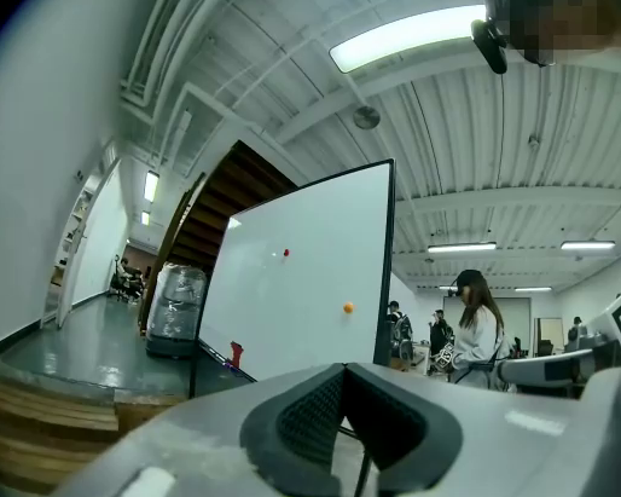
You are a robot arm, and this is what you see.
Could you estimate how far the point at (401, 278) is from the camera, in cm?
The point at (401, 278) sits about 369.1 centimeters away.

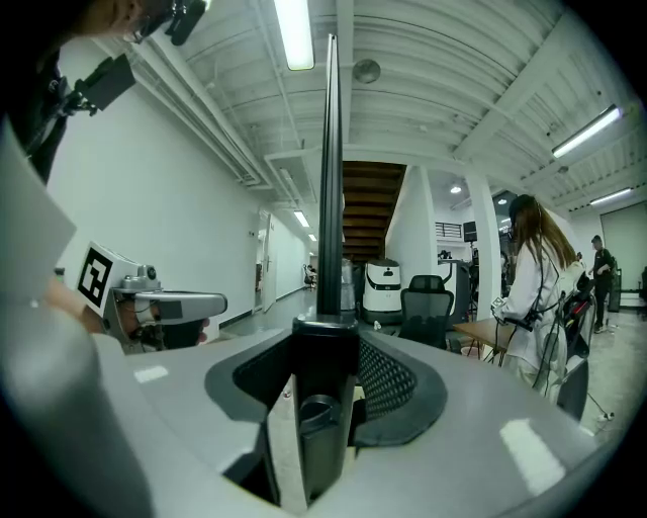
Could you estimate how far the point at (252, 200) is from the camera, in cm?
The point at (252, 200) sits about 250.1 centimeters away.

